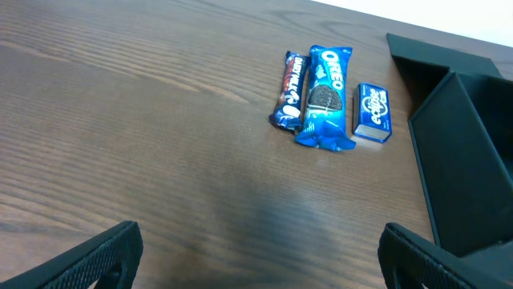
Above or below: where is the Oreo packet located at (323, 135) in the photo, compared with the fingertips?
above

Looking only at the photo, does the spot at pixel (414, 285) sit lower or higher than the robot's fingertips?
lower

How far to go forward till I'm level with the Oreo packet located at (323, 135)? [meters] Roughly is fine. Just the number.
0.17

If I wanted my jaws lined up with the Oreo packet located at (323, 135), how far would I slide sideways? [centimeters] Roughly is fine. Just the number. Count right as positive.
+7

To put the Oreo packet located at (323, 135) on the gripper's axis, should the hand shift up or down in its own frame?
down

